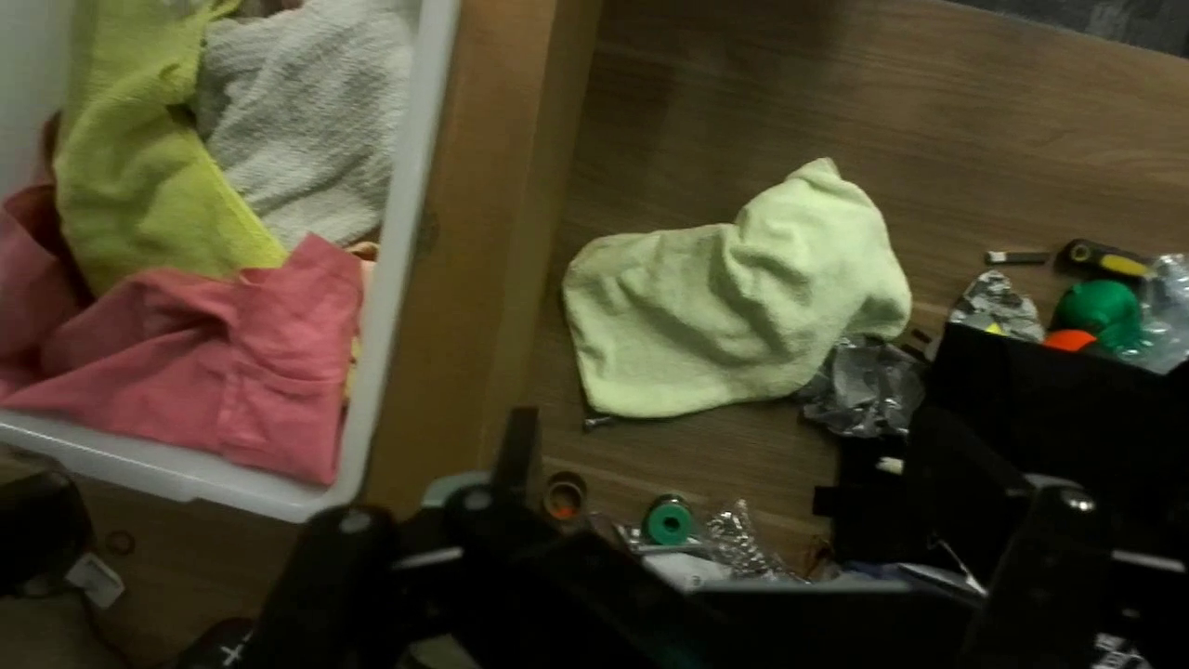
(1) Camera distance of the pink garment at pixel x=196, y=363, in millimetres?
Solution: Roughly 405 millimetres from the viewpoint.
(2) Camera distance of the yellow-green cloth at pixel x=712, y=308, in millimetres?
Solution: Roughly 681 millimetres from the viewpoint.
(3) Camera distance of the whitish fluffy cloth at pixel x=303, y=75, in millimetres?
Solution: Roughly 362 millimetres from the viewpoint.
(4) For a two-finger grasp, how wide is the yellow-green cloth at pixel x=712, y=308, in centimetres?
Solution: 19.2 centimetres, roughly.
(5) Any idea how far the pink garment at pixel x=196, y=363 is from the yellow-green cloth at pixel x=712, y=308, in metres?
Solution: Estimated: 0.450 metres.
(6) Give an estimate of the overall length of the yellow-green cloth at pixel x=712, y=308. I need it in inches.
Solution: Around 13.0 inches, longest side.
